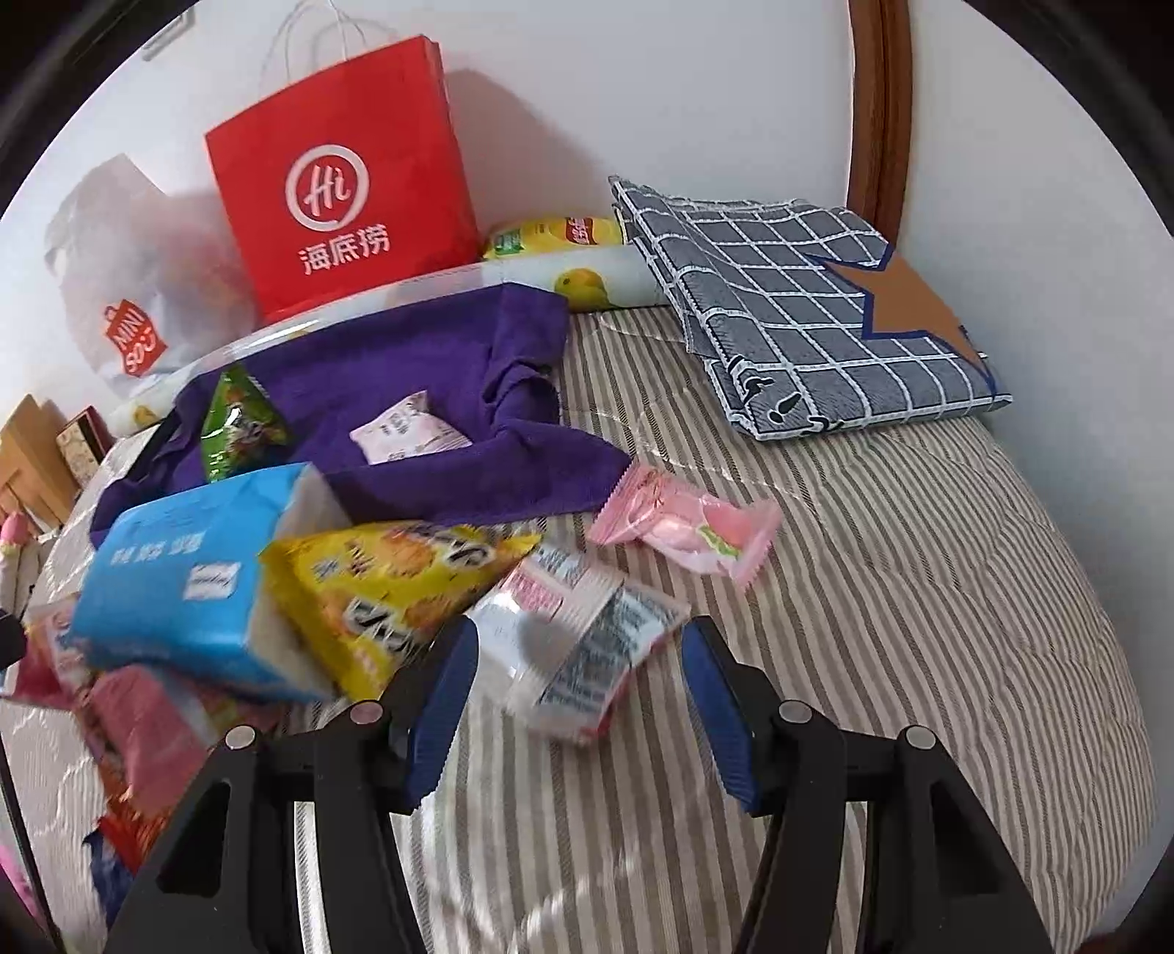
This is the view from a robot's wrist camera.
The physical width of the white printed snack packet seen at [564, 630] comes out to 2.1 inches.
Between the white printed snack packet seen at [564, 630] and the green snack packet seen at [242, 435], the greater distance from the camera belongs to the green snack packet.
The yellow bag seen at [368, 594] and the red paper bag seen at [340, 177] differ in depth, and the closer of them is the yellow bag.
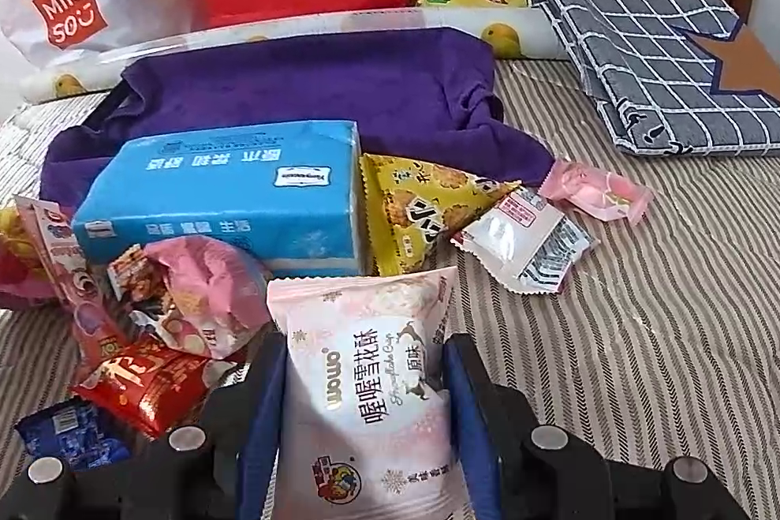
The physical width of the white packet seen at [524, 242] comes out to 2.2 inches.
